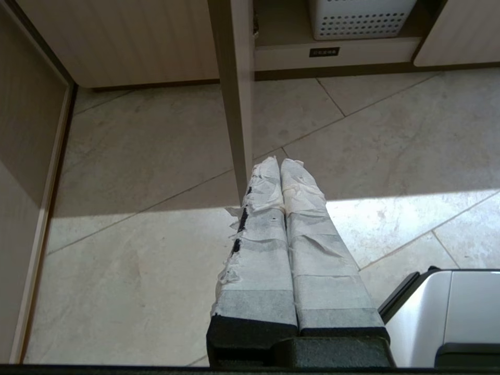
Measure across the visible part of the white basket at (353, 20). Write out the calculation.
Actual span ≈ 22.5 cm
Opposite edges: (311, 20), (405, 20)
Apparent span = 405 - 311 = 94 px
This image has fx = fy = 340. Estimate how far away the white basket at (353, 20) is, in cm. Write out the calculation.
Distance from the camera = focal length · actual span / apparent span = 340 · 22.5 / 94 = 81.4 cm
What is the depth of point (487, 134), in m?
0.81
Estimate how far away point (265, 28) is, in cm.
85.4
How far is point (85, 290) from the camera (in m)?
0.69
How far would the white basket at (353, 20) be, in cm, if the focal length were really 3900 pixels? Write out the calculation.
Distance from the camera = focal length · actual span / apparent span = 3900 · 22.5 / 94 = 933.5 cm
